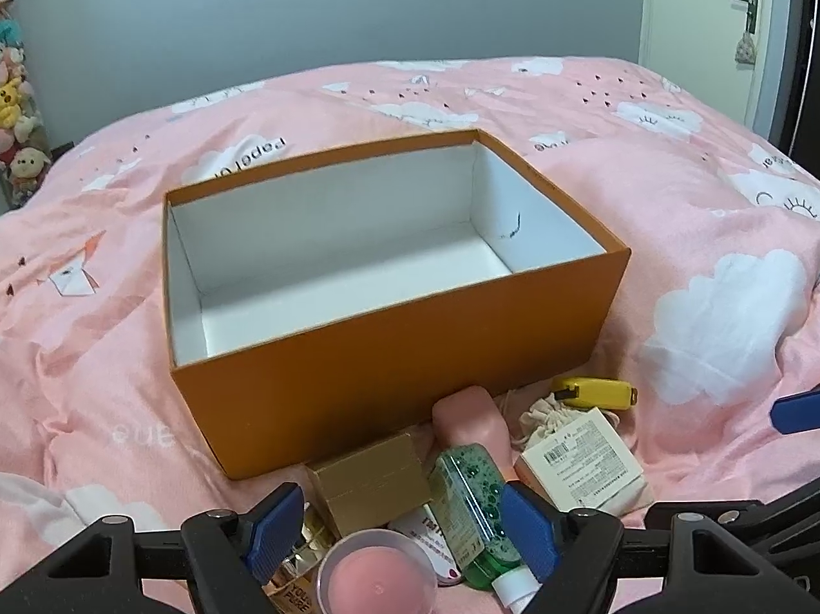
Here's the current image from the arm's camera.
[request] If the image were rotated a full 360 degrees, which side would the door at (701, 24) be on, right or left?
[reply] right
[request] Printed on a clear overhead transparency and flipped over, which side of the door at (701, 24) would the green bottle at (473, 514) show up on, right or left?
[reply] right
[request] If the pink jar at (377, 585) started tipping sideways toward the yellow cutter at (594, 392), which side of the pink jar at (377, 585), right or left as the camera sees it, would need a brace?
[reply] right
